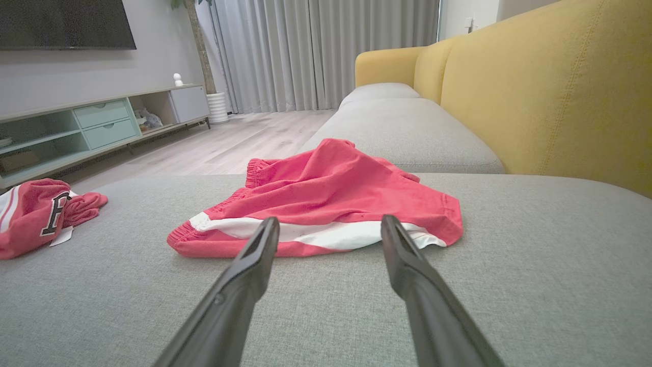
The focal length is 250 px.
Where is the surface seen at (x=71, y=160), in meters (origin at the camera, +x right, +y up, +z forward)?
(-1.697, 0.290, 1.603)

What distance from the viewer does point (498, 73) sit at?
27.77 inches

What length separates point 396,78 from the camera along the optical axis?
253.8 centimetres

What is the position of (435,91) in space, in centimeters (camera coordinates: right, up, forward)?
(67.6, 69.6, 153.4)

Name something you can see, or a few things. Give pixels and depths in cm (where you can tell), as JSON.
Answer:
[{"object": "jersey", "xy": [30, 214]}, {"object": "low TV cabinet", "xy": [92, 122], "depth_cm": 173.6}, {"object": "shorts", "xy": [331, 193], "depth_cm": 29.6}]

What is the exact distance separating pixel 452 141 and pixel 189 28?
145.42 inches

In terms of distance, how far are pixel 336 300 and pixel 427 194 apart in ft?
0.568

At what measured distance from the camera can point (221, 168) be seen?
5.600ft

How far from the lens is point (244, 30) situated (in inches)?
133.78

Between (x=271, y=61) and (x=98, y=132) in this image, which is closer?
(x=98, y=132)

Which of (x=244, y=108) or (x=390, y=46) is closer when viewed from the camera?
(x=390, y=46)

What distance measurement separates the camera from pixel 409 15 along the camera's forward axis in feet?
9.789

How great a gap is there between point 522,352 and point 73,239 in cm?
51.0

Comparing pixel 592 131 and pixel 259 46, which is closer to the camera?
pixel 592 131

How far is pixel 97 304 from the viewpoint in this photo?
23.1cm

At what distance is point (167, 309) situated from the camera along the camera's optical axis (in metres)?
0.219

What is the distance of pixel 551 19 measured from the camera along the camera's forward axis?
1.641 feet

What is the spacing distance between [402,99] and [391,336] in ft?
4.618
